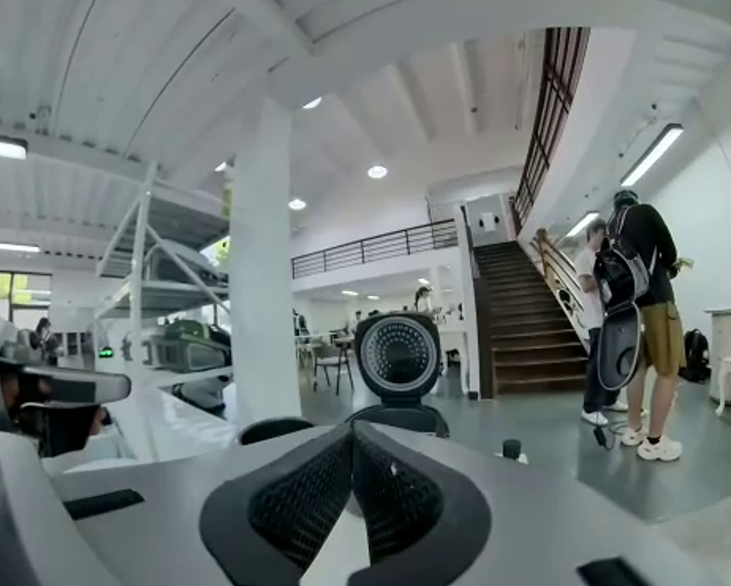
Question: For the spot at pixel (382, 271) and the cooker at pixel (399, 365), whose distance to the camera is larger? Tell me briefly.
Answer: My answer is the spot at pixel (382, 271).

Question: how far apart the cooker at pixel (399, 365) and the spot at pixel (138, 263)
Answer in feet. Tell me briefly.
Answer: Approximately 3.5 ft.

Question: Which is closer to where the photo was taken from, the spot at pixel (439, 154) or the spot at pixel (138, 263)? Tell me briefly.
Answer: I'd say the spot at pixel (138, 263).

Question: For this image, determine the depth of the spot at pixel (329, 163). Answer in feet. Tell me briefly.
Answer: Somewhere near 19.7 ft.

